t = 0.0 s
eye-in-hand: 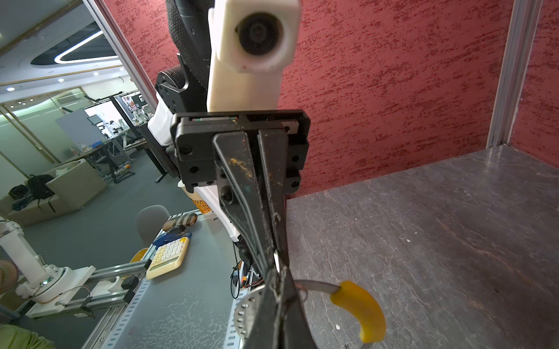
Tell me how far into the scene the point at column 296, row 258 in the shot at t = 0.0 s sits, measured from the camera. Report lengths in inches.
Roughly 21.2 inches.
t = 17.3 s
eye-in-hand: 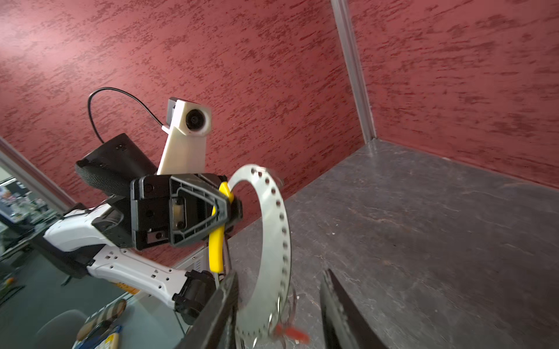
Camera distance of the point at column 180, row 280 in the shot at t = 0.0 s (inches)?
Roughly 24.1 inches.
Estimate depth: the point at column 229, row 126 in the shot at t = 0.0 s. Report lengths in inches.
Roughly 5.3 inches.
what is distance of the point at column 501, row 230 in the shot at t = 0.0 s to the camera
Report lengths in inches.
Roughly 16.6 inches.
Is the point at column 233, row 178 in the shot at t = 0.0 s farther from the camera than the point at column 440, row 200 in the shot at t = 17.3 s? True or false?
False.
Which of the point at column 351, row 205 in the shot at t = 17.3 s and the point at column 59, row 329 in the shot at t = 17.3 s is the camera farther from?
The point at column 59, row 329 in the shot at t = 17.3 s.
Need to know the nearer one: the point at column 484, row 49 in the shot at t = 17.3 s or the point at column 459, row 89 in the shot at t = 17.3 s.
The point at column 484, row 49 in the shot at t = 17.3 s.
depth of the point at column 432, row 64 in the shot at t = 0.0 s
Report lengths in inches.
Roughly 21.9 inches.
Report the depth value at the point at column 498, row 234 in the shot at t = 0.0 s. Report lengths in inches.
Roughly 16.4 inches.
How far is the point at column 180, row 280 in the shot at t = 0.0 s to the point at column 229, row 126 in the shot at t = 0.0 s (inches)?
Roughly 25.7 inches.
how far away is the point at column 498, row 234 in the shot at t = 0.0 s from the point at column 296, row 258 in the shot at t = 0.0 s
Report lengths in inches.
Roughly 17.5 inches.
